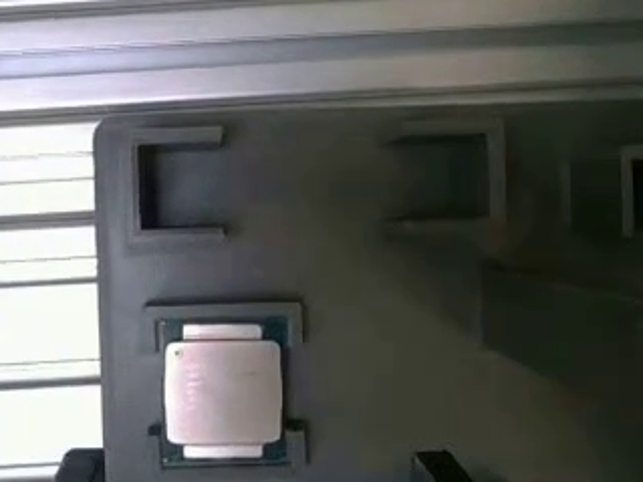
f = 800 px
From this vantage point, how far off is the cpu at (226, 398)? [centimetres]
Looks like 28.3 centimetres.
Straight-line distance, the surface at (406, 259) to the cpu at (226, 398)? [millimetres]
~85 millimetres
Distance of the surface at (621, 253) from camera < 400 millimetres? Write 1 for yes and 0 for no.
1
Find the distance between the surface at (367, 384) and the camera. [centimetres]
30.6 centimetres from the camera.
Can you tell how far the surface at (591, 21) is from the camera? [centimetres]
It's about 32.2 centimetres away.
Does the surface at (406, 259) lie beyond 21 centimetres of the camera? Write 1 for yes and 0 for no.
1
